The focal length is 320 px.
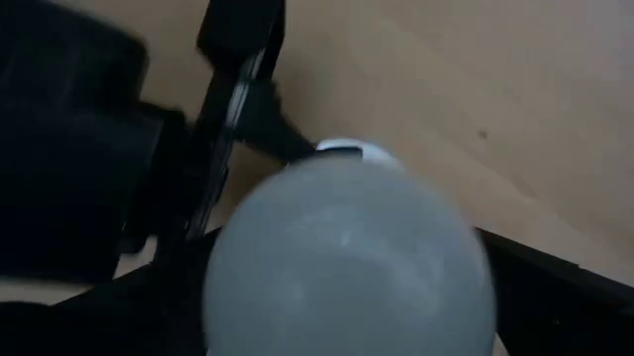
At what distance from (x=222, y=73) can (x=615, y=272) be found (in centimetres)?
25.1

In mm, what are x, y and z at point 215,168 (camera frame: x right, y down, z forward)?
(-44, -5, 135)

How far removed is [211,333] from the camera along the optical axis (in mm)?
71

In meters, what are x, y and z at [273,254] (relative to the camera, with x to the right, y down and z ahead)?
(-0.010, 0.016, 0.068)

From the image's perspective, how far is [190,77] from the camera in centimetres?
20.9

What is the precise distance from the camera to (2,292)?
21.8 cm

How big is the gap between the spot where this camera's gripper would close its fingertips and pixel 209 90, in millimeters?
83

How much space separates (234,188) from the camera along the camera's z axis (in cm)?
20.6

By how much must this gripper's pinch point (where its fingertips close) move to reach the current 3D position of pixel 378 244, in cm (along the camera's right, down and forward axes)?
(0.1, -0.5, -4.2)

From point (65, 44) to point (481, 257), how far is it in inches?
4.38

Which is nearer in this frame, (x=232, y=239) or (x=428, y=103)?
(x=232, y=239)

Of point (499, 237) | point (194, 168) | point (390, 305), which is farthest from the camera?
point (194, 168)

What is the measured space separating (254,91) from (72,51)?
6.5 centimetres

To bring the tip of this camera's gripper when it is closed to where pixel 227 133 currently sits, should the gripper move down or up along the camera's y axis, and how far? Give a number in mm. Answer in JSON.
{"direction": "up", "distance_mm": 38}

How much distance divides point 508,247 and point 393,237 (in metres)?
0.041

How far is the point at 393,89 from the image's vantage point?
20.2 cm

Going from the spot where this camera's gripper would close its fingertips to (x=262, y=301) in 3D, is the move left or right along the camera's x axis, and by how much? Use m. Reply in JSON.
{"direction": "left", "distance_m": 0.023}

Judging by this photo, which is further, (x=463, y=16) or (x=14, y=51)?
(x=463, y=16)

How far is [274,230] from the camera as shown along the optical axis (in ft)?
0.227

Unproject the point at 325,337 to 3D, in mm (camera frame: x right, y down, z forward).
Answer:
(1, 32, 66)

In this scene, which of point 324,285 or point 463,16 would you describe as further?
point 463,16

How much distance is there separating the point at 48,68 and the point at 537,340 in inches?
5.13

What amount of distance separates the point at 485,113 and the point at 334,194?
0.553ft

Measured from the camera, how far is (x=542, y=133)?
0.197 meters

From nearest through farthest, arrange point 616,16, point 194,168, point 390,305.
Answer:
point 390,305
point 194,168
point 616,16

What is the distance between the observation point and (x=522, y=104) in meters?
0.198

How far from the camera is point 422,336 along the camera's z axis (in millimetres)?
66
